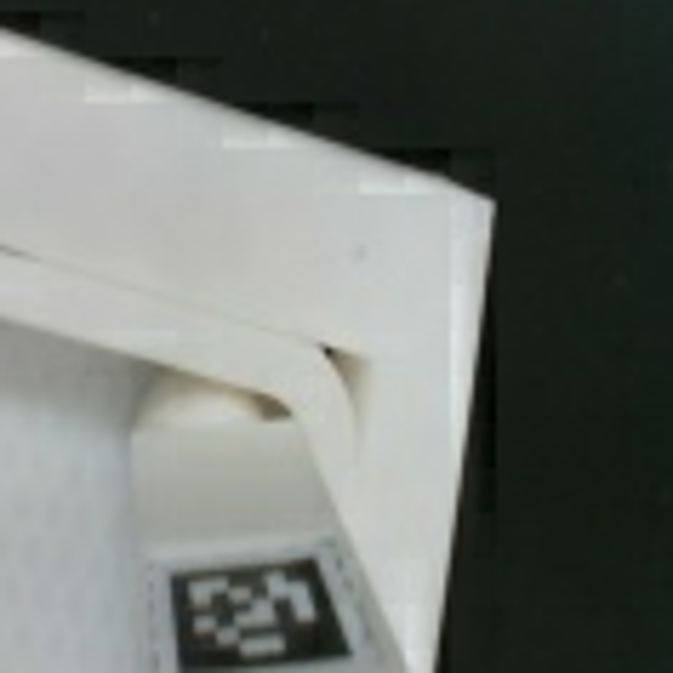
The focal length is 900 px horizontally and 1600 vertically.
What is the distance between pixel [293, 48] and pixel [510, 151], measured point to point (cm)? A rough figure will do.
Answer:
Straight line: 5cm.
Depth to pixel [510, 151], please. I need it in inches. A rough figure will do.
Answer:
It's 8in away.
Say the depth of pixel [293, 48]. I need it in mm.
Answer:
Pixel [293, 48] sits about 193mm away.
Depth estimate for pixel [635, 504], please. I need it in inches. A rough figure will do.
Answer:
Looks like 9in.
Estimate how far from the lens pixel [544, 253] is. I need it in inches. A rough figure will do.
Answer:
About 8in from the camera.
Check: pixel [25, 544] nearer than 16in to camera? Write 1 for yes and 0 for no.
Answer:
1
